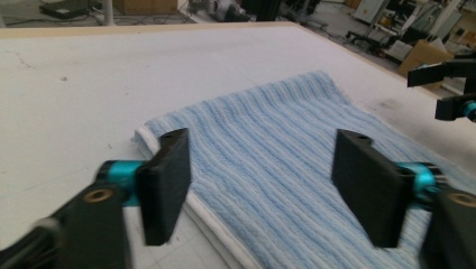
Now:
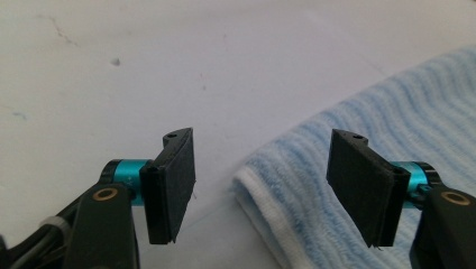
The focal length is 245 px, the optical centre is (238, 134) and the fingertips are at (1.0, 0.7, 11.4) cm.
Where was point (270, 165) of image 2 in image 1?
[157, 123]
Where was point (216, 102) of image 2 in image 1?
[134, 102]
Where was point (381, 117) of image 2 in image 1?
[241, 105]
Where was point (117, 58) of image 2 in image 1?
[65, 77]
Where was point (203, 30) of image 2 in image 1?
[132, 62]
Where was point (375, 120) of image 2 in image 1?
[237, 107]
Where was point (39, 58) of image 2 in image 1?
[5, 75]
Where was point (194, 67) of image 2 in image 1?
[122, 83]
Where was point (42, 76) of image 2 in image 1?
[6, 86]
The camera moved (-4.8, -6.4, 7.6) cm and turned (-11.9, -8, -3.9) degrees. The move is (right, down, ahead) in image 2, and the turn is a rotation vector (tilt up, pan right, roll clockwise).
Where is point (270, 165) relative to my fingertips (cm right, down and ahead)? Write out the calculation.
In image 1: (157, 123)
Lens distortion: small
With the camera's turn undone = (157, 123) rotated by (11.9, 8, 3.9) degrees = (194, 68)
Shift in y = 68 - 165 = -97 px
Pixels from centre = 68 - 134 = -66 px
Depth = (focal length · move down - pixels from centre · move ahead) / shift = (245 · (-6.4) - (-66) · 7.6) / (-97) = (-1568 - (-501.6)) / (-97) = -1066.4 / (-97) = 11.0 cm
Right of the camera = (x - centre x) · depth / focal length = (270 - 238) · 11.0 / 245 = 1.4 cm
Down from the camera = (y - centre y) · depth / focal length = (165 - 134) · 11.0 / 245 = 1.4 cm
From the fingertips = (right, down, depth) - fingertips = (1.4, 1.4, 11.0) - (1.0, 0.7, 11.4) = (0.4, 0.7, -0.4) cm
Between the fingers? yes
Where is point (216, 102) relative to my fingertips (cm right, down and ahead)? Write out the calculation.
In image 1: (134, 102)
Lens distortion: small
With the camera's turn undone = (134, 102) rotated by (11.9, 8, 3.9) degrees = (172, 45)
Shift in y = 45 - 102 = -57 px
Pixels from centre = 45 - 134 = -89 px
Depth = (focal length · move down - pixels from centre · move ahead) / shift = (245 · (-6.4) - (-89) · 7.6) / (-57) = (-1568 - (-676.4)) / (-57) = -891.6 / (-57) = 15.6 cm
Right of the camera = (x - centre x) · depth / focal length = (216 - 238) · 15.6 / 245 = -1.4 cm
Down from the camera = (y - centre y) · depth / focal length = (102 - 134) · 15.6 / 245 = -2.0 cm
From the fingertips = (right, down, depth) - fingertips = (-1.4, -2.0, 15.6) - (1.0, 0.7, 11.4) = (-2.4, -2.7, 4.2) cm
Between the fingers? no
